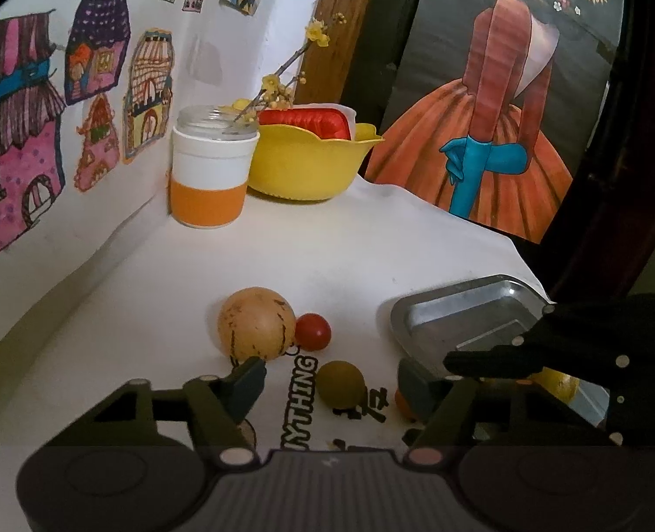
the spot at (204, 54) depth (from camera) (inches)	10.4
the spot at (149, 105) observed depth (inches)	8.0
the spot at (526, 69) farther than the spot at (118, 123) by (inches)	16.2
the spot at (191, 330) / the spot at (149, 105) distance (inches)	7.0
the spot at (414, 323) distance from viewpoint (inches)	9.9
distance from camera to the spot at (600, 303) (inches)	4.9
